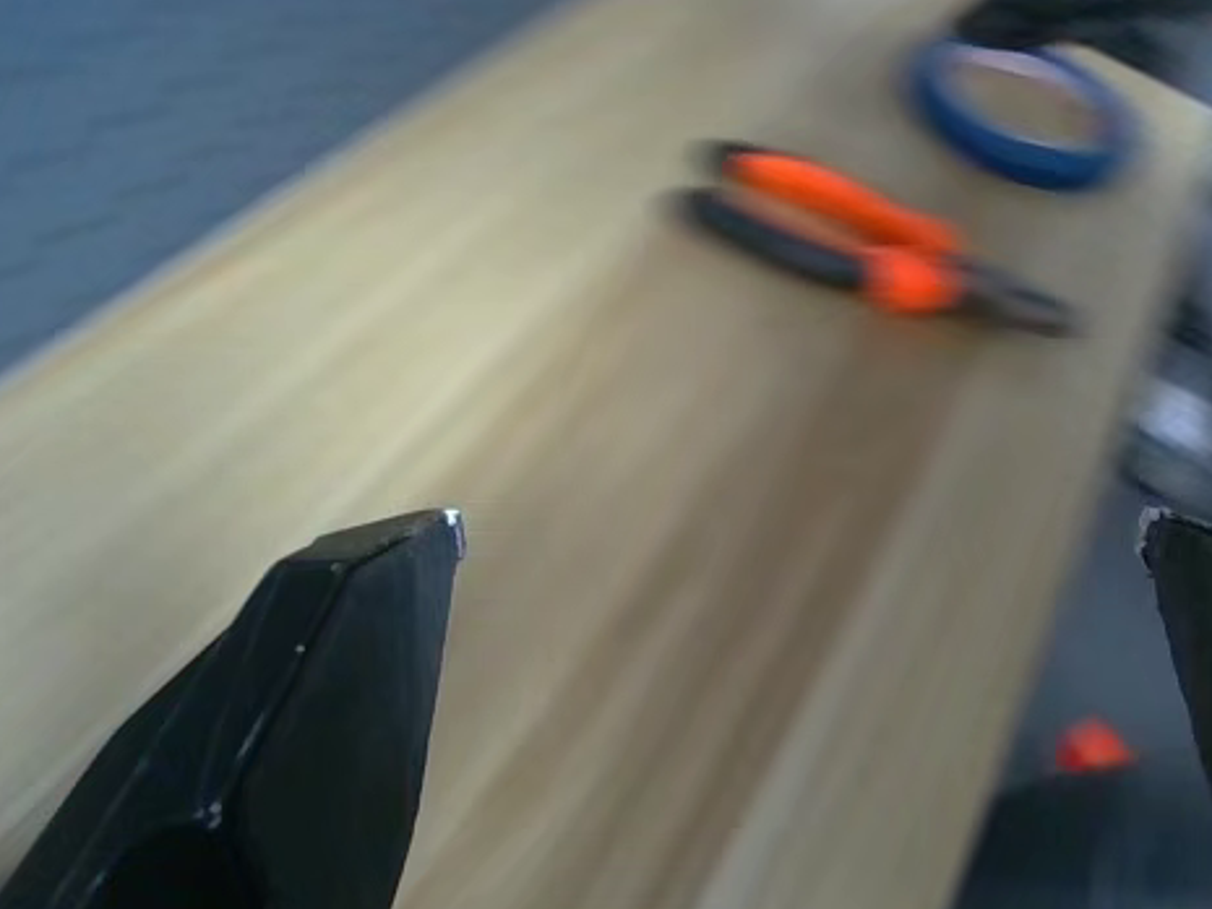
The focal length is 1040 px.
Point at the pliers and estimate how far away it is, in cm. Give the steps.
Location: (793, 212)
Edge pixels: (717, 180), (1072, 332)
Size in the image = √((1072 - 717)² + (332 - 180)²) = 386 px
Real size ≈ 14.9 cm
Depth = focal length × real size / size in the image = 1040 × 14.9 / 386 = 40.1 cm
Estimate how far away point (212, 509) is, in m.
0.273
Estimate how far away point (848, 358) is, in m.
0.360
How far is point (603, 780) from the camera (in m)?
0.255
